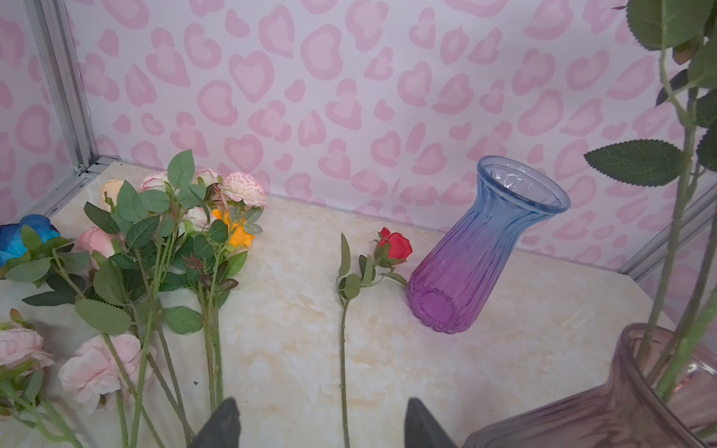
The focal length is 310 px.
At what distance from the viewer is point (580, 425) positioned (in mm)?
238

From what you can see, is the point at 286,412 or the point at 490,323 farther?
the point at 490,323

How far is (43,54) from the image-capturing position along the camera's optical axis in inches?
16.48

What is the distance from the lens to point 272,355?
1.149 feet

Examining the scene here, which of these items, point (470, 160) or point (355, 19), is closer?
point (355, 19)

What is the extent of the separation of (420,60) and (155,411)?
0.562 metres

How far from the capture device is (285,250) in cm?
48.7

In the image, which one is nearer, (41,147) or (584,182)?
(41,147)

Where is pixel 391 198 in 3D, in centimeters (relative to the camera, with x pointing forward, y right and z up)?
(65.6, 6.2, 4.7)

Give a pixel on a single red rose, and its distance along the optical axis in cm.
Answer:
[395,244], 51.5 cm

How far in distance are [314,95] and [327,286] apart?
0.990ft

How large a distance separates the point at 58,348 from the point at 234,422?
1.127ft

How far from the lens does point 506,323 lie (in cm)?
52.4

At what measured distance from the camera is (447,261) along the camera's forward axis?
42.3cm

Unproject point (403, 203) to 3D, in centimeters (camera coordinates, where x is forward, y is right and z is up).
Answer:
(66.4, 8.9, 3.8)

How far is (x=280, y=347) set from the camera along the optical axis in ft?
1.186

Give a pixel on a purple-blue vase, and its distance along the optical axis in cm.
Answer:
(481, 250), 39.1 cm

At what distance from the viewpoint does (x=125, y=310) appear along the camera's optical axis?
0.990 feet

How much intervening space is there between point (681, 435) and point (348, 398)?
257 millimetres
